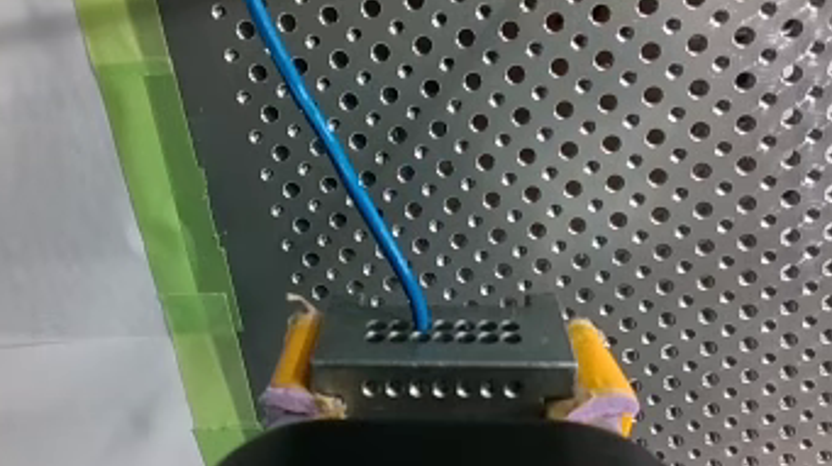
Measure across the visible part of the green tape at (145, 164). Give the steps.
Real size ≈ 4.0 cm
Edges: (129, 193), (200, 173)
Apparent size = sqrt((200 - 129)^2 + (193 - 173)^2) = 74 px
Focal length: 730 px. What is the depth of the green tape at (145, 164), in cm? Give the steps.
Distance from the camera = focal length * real size / apparent size = 730 * 4.0 / 74 = 39.5 cm
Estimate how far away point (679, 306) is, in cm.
38.1
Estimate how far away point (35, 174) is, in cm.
38.9
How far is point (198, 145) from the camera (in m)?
0.367
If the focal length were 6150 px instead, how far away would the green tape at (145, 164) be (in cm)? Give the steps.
Distance from the camera = focal length * real size / apparent size = 6150 * 4.0 / 74 = 332.4 cm
